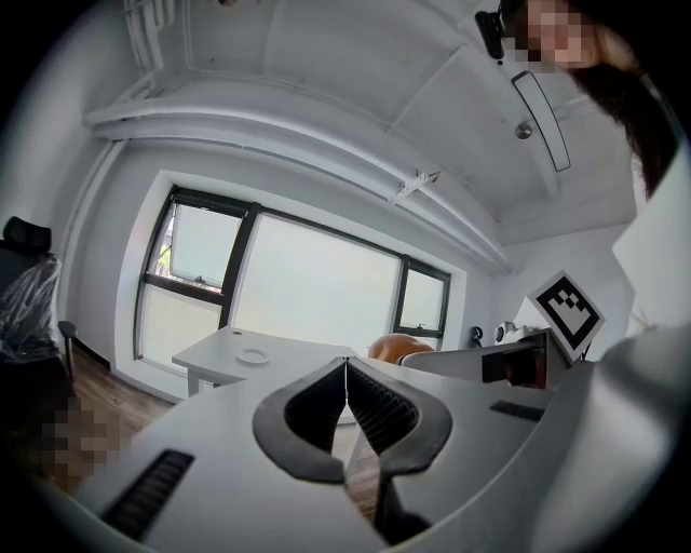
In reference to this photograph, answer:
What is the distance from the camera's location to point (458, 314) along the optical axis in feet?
5.890

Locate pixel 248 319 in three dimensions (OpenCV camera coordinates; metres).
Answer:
(-0.819, 0.355, 1.242)

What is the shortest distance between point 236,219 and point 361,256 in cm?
124.2

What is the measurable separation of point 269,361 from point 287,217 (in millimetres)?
1177

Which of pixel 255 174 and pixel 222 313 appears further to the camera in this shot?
pixel 222 313

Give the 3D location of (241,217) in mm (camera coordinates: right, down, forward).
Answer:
(-903, -519, 1226)

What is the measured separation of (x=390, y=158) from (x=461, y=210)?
755 mm

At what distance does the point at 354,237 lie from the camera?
5.186 feet

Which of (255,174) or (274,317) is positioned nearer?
(255,174)

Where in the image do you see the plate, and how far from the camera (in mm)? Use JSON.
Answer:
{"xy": [253, 356], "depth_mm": 613}

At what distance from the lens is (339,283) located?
5.064ft

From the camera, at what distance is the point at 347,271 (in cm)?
157.9

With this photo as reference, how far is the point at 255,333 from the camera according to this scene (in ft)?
3.090

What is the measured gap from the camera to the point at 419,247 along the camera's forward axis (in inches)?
60.33

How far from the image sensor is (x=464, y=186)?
73.48 inches

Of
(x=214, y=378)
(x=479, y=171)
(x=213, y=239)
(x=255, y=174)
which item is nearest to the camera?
(x=214, y=378)

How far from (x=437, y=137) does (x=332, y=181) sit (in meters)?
1.436

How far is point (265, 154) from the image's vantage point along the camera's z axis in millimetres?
944
